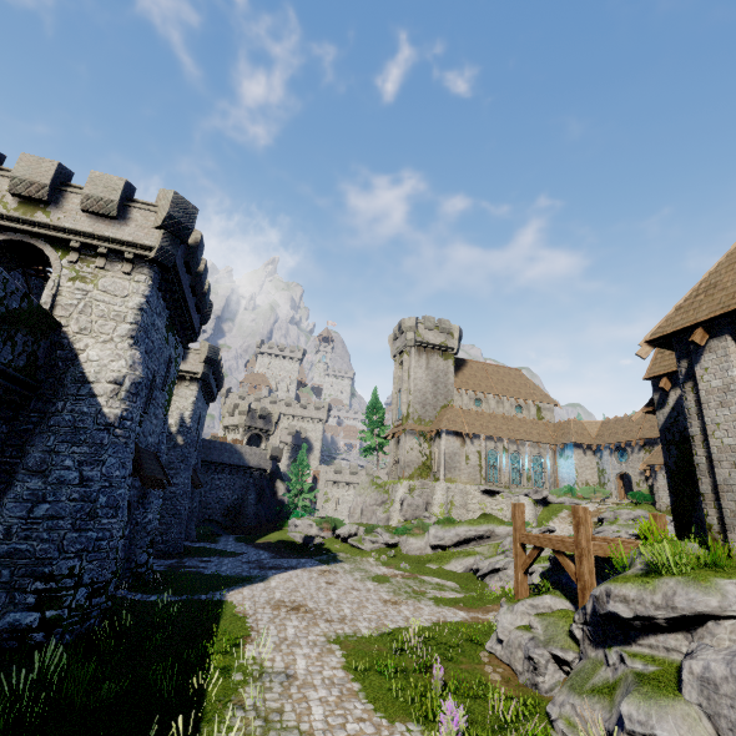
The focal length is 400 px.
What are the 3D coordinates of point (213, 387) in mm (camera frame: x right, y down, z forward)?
(-16050, 2021, 41358)

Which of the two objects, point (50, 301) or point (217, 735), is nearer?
point (217, 735)

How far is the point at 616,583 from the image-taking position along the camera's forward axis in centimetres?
914

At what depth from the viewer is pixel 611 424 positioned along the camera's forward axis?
4658 cm

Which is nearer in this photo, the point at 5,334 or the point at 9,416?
the point at 5,334

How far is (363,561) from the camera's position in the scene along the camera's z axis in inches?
1260

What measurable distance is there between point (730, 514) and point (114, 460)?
18427mm

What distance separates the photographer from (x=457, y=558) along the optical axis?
30.8m

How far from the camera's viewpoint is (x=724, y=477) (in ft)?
32.8

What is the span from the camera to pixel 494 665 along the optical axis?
510 inches

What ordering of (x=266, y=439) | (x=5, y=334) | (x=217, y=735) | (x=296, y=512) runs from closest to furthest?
(x=217, y=735) → (x=5, y=334) → (x=296, y=512) → (x=266, y=439)

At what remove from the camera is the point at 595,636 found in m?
10.3

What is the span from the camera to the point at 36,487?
42.8 ft

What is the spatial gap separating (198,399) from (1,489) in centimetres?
2274

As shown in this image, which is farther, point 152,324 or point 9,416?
point 152,324

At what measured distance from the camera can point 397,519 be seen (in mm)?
42799

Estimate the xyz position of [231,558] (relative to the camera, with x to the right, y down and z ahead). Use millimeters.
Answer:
(-10403, 14479, 30488)

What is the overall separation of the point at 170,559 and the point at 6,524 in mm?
17955

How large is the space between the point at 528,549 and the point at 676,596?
20.4 meters

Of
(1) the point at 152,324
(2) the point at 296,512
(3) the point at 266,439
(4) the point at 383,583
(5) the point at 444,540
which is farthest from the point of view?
(3) the point at 266,439

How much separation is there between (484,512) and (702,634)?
36552mm

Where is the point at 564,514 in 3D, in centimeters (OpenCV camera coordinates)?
(1926, 1438, 3974)

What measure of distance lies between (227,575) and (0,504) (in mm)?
14365
